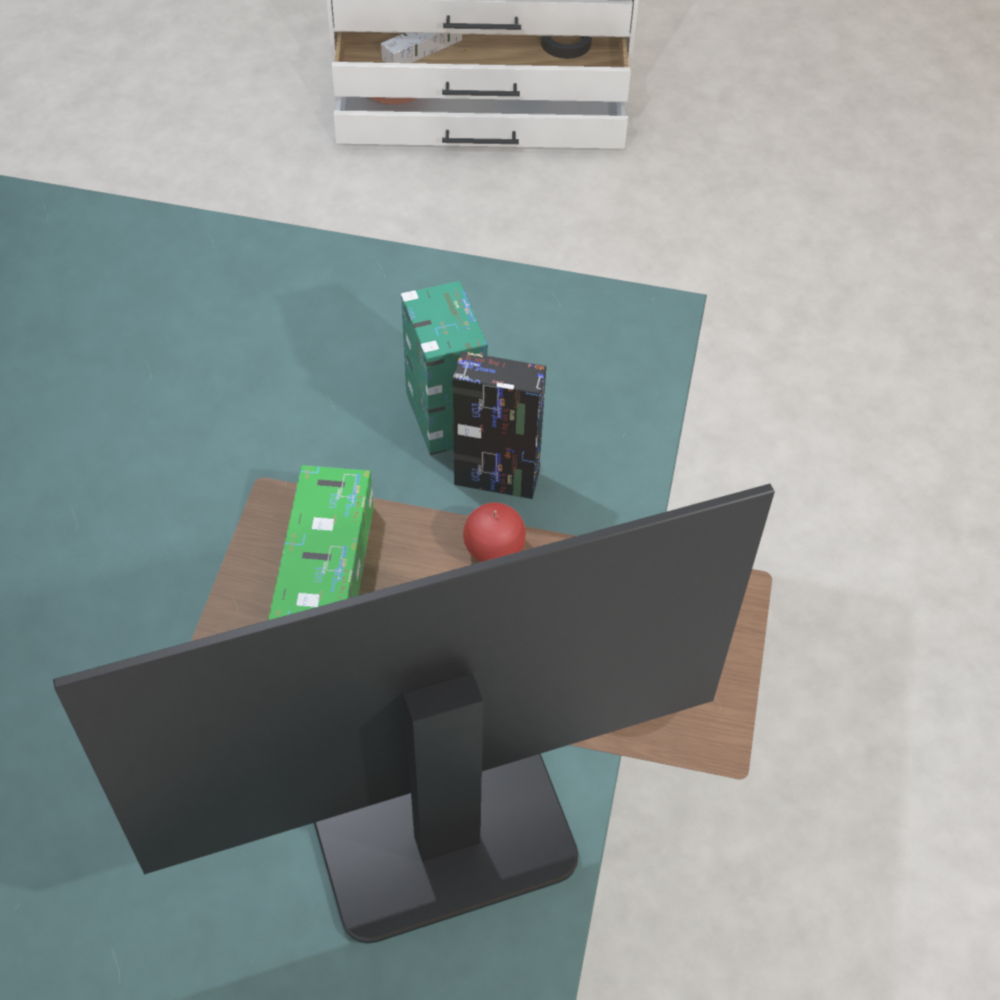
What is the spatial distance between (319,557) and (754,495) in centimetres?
52.8

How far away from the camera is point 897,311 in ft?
8.930

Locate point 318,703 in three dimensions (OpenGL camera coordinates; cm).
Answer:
(-13.3, -14.9, -104.0)

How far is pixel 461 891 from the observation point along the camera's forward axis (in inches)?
49.43

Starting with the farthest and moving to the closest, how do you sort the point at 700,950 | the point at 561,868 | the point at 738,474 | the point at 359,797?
the point at 738,474, the point at 700,950, the point at 561,868, the point at 359,797

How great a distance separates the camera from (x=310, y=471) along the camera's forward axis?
1.459 m

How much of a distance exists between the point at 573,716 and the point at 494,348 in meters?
0.582

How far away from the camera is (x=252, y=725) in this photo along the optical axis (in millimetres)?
1033

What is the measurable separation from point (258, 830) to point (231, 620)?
0.305 metres

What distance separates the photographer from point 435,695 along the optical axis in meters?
1.066

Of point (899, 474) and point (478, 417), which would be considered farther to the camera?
point (899, 474)

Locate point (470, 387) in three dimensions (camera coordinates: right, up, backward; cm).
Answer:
(-2.9, 11.1, -139.8)

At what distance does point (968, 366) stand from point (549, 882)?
5.619ft

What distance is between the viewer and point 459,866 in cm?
126.9

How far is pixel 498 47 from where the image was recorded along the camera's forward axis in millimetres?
3022

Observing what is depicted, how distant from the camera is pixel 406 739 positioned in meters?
1.132

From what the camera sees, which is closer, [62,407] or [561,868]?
[561,868]

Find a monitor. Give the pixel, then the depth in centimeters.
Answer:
(416, 713), 105.7 centimeters
